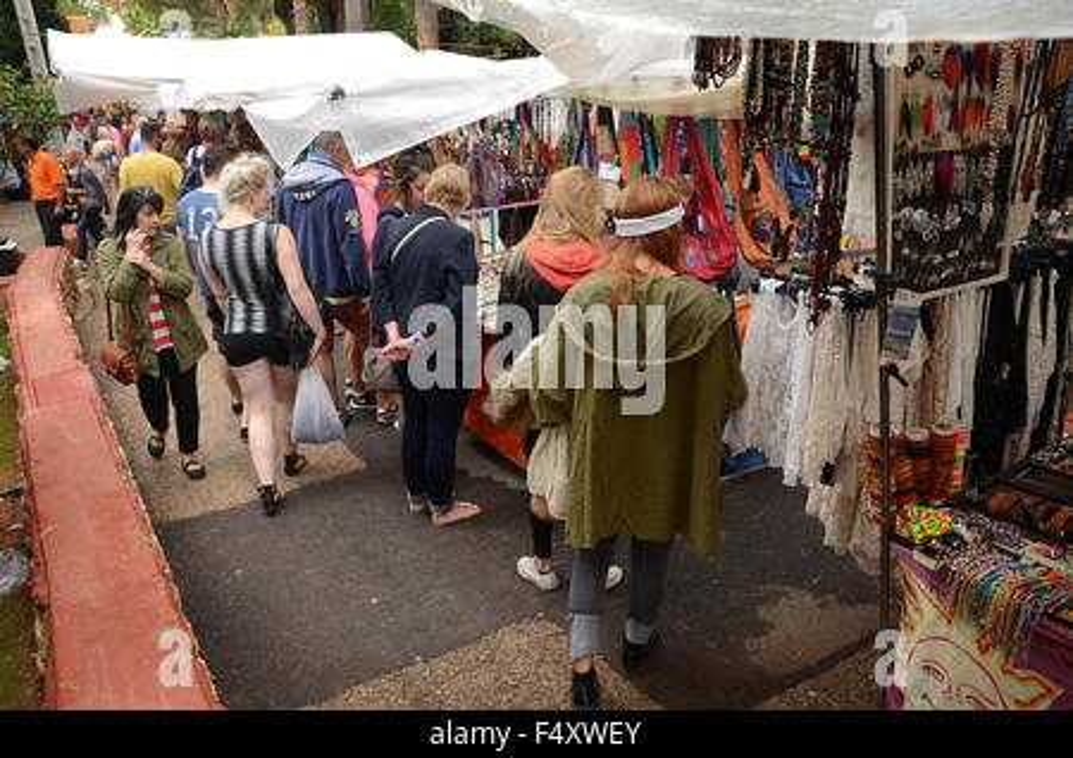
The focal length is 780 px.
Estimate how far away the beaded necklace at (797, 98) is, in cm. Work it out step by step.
Edges: (804, 40), (794, 142)
Real size ≈ 37.5 cm
Apparent size = sqrt((804 - 794)^2 + (142 - 40)^2) = 102 px
Depth = focal length * real size / apparent size = 780 * 37.5 / 102 = 286.8 cm
